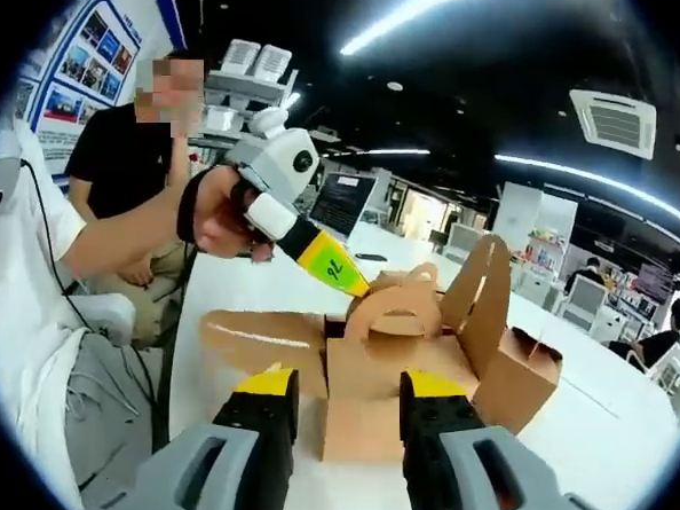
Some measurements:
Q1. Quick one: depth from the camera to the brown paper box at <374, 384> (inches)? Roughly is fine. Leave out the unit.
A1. 5

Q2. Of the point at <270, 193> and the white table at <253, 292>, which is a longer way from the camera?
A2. white table at <253, 292>

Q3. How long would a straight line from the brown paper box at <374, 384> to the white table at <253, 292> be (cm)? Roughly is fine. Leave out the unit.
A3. 28

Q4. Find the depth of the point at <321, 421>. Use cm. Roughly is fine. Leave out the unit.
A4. 17

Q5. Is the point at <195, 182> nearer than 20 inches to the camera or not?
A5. Yes

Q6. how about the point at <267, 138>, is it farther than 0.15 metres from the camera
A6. Yes

